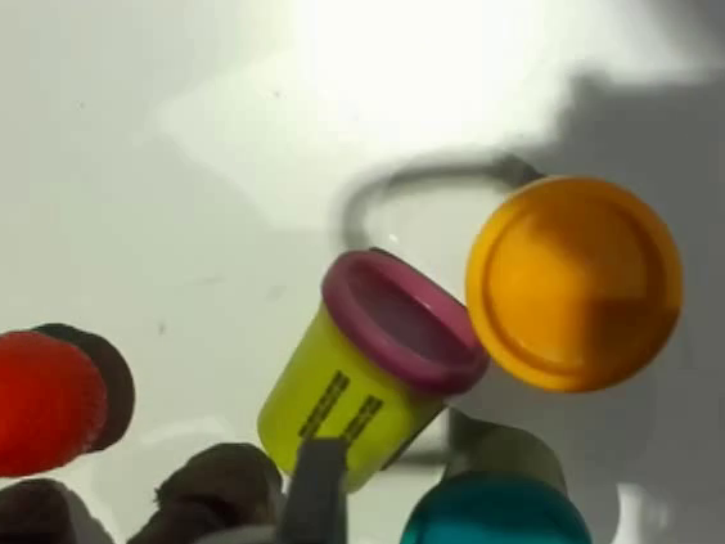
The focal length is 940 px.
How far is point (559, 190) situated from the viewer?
22.0 centimetres

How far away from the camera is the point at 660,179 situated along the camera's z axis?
265 mm

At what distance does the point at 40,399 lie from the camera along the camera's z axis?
0.908 feet

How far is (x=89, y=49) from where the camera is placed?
288 millimetres

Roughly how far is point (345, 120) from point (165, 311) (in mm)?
84

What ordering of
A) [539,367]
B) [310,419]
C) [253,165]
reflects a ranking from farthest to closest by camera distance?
[253,165]
[310,419]
[539,367]

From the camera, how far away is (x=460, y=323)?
0.27m

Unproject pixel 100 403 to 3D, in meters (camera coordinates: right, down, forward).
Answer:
(-0.081, 0.041, 0.296)

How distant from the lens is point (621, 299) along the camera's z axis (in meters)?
0.22

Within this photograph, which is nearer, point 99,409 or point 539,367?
point 539,367

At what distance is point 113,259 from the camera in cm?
30.2

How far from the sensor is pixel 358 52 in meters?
0.27

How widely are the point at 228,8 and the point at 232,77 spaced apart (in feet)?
0.06

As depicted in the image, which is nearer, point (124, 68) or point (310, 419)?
point (310, 419)

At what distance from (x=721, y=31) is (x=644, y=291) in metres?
0.08

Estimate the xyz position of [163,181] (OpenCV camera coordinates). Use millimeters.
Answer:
(-60, -27, 293)

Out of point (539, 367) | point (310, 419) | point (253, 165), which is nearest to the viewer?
point (539, 367)

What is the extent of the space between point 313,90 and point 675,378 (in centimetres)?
13.7

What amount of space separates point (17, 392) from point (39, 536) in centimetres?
5.7

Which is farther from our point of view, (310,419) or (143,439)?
(143,439)

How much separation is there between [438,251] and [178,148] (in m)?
0.08

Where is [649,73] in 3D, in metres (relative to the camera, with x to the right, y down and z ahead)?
(0.079, -0.054, 0.260)

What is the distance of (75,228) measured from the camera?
30.2 centimetres
